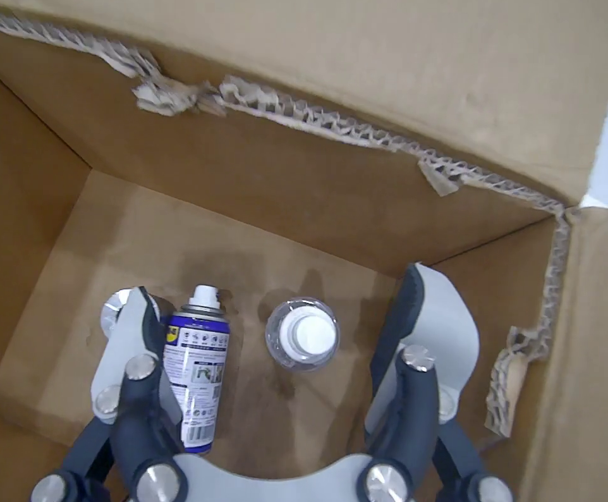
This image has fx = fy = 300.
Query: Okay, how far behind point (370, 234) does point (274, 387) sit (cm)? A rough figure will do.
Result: 3cm.
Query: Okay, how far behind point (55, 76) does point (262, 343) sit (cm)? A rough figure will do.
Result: 11cm.
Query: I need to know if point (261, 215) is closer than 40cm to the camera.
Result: Yes.
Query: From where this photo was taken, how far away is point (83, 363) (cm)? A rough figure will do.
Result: 22cm.
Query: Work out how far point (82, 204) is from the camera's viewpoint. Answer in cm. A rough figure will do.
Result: 25cm.
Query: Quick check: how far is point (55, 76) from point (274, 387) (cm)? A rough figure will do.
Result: 24cm.
